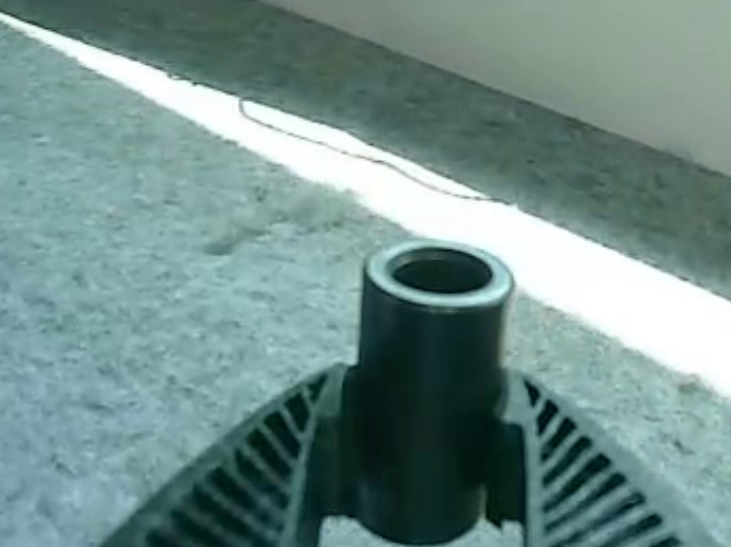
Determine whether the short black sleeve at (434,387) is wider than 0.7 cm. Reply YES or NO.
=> YES
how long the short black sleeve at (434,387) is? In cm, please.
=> 3.9 cm
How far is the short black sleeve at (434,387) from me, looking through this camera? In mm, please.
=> 116 mm
